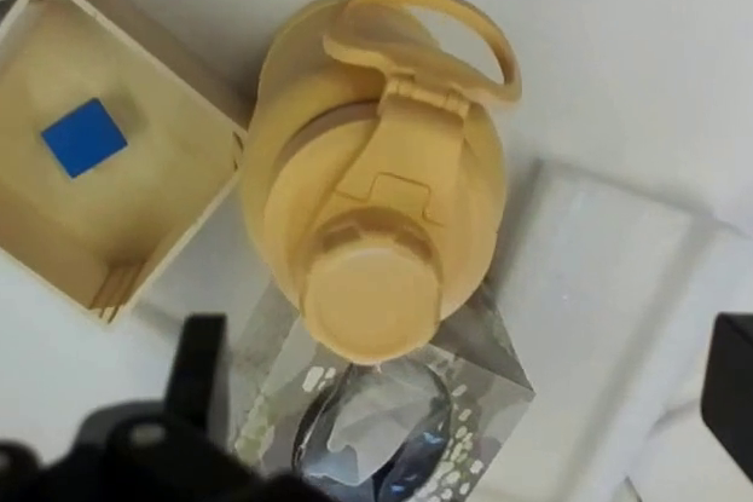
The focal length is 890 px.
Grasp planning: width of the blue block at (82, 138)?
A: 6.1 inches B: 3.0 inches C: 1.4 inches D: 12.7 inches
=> C: 1.4 inches
